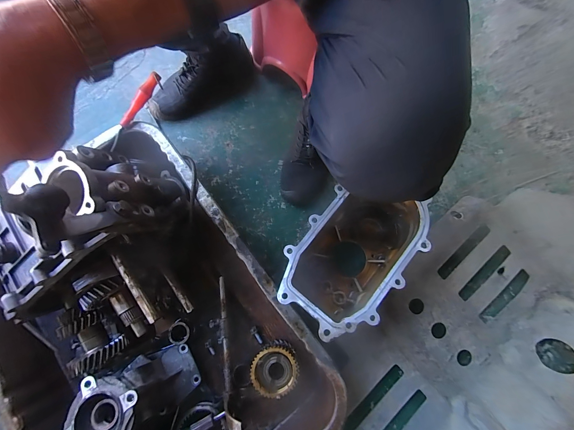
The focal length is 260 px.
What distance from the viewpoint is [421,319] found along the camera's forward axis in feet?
1.584

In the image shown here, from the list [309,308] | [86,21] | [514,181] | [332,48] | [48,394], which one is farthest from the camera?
[514,181]

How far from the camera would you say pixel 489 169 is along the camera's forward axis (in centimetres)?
59.7

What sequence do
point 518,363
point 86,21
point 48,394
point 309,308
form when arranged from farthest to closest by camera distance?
point 518,363, point 48,394, point 309,308, point 86,21

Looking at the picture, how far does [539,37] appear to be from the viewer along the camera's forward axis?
2.164 ft

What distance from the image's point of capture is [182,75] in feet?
1.822

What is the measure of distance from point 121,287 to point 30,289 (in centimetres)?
10.9

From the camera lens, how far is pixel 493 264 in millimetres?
516

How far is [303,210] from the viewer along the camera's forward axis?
552 millimetres

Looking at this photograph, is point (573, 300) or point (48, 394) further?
point (573, 300)

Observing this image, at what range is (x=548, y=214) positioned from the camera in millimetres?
505

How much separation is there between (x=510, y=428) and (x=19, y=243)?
2.726 ft

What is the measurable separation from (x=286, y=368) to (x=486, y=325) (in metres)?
0.392

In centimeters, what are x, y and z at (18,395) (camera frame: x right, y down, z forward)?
(-41.6, 27.9, 40.2)

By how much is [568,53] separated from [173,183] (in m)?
0.993

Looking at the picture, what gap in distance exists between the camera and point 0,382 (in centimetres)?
39.5

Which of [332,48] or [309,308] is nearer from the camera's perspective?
[332,48]

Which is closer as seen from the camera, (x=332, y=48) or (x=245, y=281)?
(x=332, y=48)

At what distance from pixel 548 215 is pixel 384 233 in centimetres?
31.9

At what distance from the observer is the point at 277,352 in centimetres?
44.4

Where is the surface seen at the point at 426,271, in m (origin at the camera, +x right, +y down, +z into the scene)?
(0.264, 0.107, 0.491)

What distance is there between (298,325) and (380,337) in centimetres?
17.3

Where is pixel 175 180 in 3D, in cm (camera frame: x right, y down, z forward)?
(-20.4, -6.3, 47.6)
